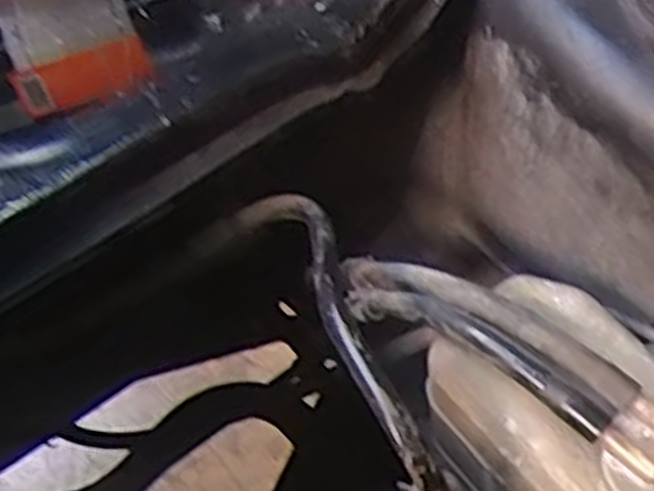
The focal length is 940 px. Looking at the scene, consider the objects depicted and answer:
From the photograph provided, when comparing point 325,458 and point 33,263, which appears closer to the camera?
point 33,263

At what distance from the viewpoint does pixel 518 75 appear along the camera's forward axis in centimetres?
39.1

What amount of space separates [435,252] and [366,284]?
123 mm

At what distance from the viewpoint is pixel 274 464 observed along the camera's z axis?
1126mm

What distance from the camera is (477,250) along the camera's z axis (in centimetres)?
50.6

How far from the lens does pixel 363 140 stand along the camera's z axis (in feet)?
1.647

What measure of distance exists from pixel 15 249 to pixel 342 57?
0.140m

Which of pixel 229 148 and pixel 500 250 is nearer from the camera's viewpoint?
pixel 229 148

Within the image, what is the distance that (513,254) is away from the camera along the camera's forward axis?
1.570 feet

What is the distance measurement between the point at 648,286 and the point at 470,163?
11.4cm

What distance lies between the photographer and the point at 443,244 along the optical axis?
522 mm

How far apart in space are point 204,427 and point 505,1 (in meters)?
0.322

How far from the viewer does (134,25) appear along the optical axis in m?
0.631

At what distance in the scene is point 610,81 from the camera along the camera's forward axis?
356mm

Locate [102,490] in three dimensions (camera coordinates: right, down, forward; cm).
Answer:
(-13.1, 14.4, 56.6)

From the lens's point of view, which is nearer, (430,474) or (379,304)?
(430,474)

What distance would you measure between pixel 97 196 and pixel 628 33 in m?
0.212

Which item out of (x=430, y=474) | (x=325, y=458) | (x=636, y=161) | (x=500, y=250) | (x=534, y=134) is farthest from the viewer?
(x=325, y=458)

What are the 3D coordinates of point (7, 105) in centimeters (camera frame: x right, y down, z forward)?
(-21.5, -9.5, 64.8)

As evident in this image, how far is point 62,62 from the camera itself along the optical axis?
60.2 cm

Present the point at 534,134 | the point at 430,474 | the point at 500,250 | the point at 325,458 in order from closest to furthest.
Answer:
the point at 430,474, the point at 534,134, the point at 500,250, the point at 325,458

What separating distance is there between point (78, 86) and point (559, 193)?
356 mm

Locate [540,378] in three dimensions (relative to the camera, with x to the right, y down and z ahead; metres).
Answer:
(0.080, 0.050, 0.349)
